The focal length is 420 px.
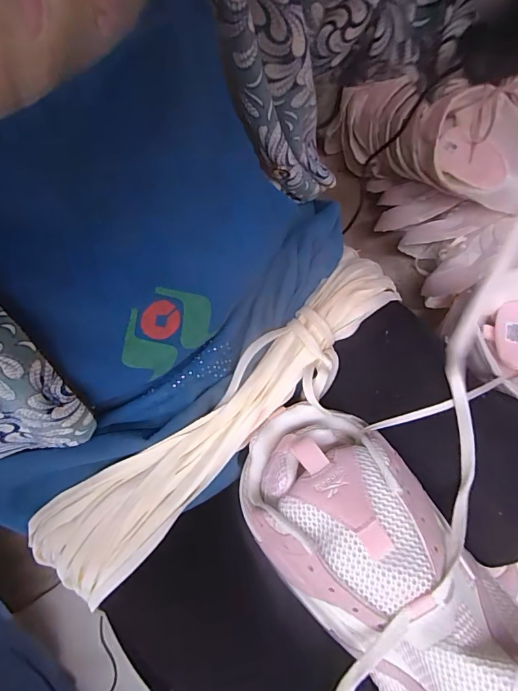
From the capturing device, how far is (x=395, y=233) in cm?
83.3

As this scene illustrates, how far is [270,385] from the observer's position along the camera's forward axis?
0.318m

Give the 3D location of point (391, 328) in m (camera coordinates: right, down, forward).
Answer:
(0.105, -0.013, 0.330)

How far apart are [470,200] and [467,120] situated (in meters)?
0.128

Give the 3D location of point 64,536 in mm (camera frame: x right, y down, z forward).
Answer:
(-137, 135, 292)

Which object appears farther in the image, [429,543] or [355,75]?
[355,75]

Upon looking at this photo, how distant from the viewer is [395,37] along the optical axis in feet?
0.965

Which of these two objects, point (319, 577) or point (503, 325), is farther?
point (503, 325)

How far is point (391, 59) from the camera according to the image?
11.99 inches

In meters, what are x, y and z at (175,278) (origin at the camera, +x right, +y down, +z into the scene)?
(-0.052, -0.041, 0.264)

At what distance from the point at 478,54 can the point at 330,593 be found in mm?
341

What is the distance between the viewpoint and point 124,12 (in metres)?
0.175

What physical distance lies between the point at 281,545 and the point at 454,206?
26.83 inches

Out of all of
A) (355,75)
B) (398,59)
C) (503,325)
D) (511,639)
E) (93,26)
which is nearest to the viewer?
(93,26)

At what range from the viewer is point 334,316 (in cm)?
33.0

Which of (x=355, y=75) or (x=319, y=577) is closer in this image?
(x=319, y=577)

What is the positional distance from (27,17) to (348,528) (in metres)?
0.278

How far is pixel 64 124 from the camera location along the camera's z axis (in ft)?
0.637

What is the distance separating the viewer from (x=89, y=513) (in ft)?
0.955

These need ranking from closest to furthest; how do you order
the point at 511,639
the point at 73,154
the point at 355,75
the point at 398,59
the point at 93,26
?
1. the point at 93,26
2. the point at 73,154
3. the point at 511,639
4. the point at 398,59
5. the point at 355,75

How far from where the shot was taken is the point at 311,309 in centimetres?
33.2

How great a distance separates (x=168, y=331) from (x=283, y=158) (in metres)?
0.142

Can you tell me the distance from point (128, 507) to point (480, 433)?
0.819 ft
